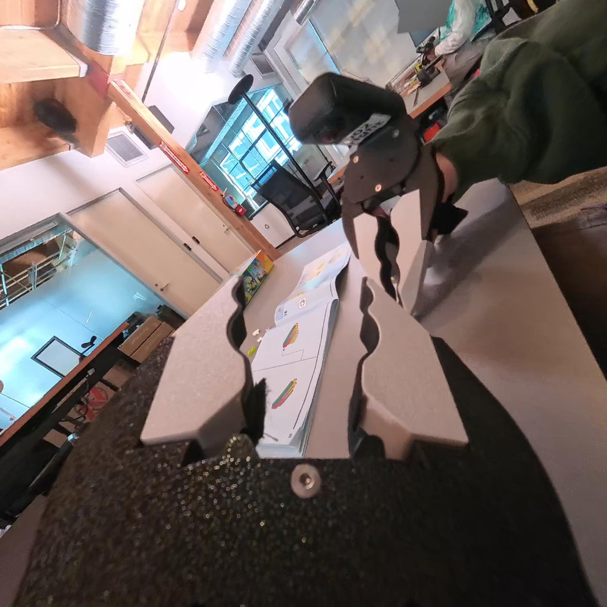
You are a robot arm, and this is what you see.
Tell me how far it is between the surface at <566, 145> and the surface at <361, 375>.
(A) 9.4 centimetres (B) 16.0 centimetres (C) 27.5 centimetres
C
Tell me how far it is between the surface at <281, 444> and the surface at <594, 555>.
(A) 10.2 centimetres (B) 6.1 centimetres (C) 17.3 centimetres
C
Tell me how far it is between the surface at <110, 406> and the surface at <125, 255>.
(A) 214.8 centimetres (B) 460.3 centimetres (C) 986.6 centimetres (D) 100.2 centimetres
B
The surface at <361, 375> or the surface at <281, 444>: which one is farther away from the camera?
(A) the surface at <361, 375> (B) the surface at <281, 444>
B
